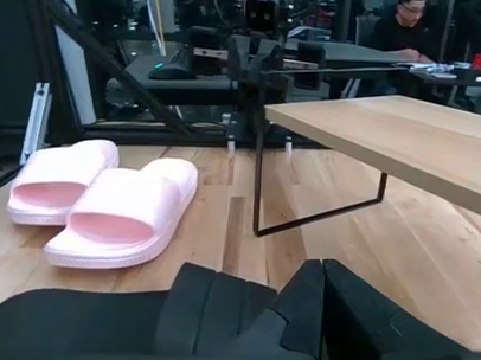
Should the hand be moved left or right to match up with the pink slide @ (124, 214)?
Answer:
left
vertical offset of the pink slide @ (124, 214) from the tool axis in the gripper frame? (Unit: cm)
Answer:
8.1 centimetres down
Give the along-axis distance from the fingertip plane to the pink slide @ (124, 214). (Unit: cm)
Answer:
25.4 centimetres
